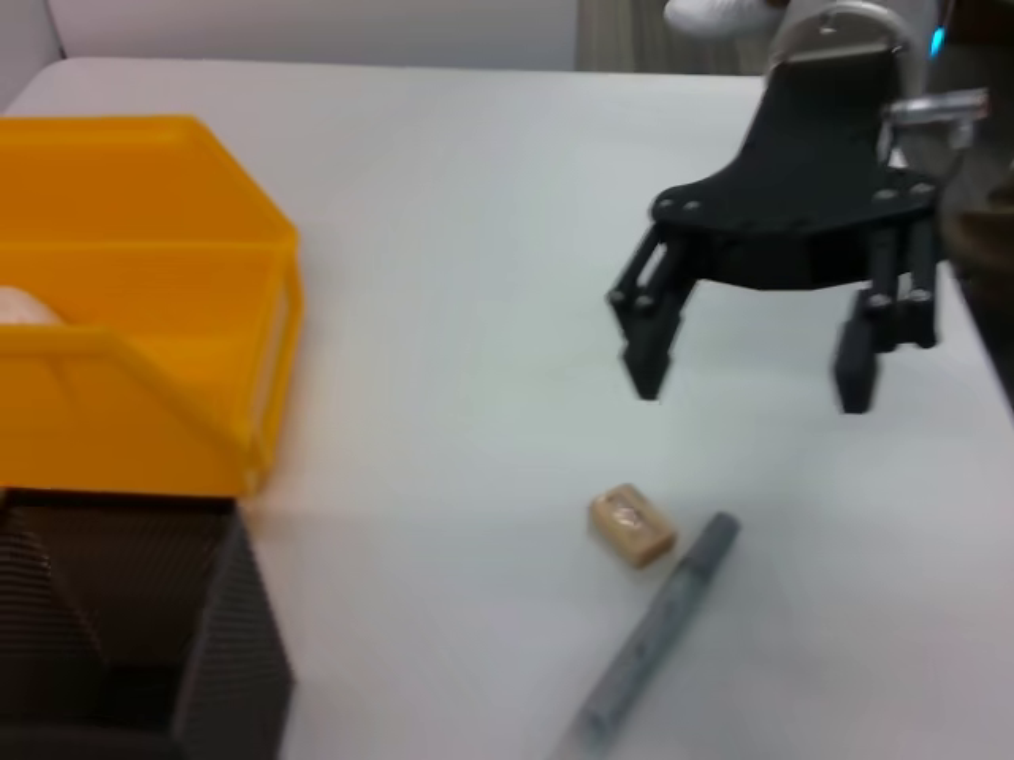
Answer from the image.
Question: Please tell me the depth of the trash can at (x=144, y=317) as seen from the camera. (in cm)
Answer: 48.6cm

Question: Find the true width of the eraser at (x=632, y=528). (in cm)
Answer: 2.5cm

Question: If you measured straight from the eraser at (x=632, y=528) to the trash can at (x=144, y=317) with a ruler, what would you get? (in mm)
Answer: 265mm

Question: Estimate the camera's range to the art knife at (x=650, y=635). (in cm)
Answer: 36.5cm

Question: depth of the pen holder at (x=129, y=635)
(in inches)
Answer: 13.7in

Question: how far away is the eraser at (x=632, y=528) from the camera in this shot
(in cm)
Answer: 40.1cm

